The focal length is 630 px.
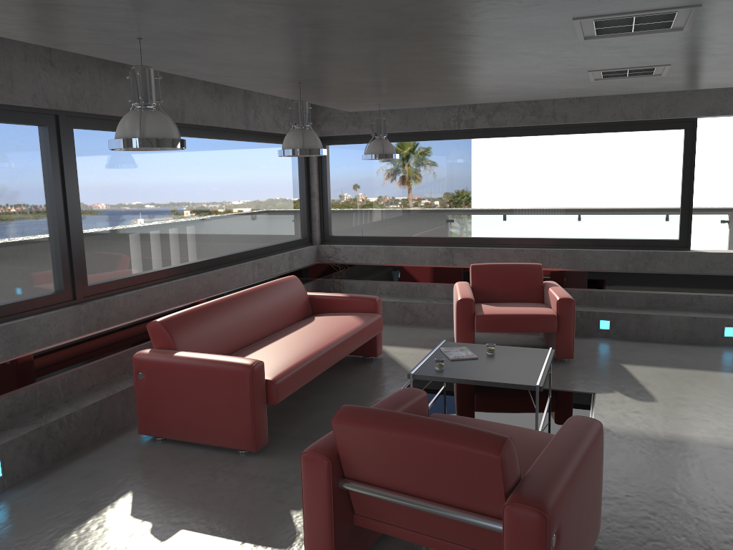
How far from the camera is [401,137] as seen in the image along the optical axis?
836cm

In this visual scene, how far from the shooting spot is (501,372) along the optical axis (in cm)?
478

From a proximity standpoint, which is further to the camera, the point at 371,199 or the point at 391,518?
the point at 371,199

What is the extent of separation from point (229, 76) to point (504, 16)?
2.28 metres

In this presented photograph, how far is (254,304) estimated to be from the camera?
19.1 feet

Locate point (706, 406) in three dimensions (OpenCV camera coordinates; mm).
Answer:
(2748, 1063, 5137)

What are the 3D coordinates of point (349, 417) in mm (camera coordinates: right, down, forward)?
(-74, 629, 2810)

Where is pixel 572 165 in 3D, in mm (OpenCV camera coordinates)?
(2499, -1326, 7708)

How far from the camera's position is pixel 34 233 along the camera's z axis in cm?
472

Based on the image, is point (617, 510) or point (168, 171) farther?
point (168, 171)

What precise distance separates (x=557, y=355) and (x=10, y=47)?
537 cm

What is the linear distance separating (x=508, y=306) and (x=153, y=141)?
14.7 feet

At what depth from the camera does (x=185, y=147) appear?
11.0 feet

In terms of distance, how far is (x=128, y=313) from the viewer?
5.46 metres

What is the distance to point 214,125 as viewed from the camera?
21.5 ft

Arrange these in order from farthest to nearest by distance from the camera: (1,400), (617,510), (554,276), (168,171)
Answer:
(554,276) → (168,171) → (1,400) → (617,510)

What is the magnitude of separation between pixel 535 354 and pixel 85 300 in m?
3.69

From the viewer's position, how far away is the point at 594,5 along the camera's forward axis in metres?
2.84

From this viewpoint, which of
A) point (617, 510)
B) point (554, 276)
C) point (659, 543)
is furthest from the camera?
point (554, 276)

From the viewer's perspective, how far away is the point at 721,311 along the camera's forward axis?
714cm

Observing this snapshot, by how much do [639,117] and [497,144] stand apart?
1660mm

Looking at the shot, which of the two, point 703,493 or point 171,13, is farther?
point 703,493

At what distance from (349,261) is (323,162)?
1432 millimetres
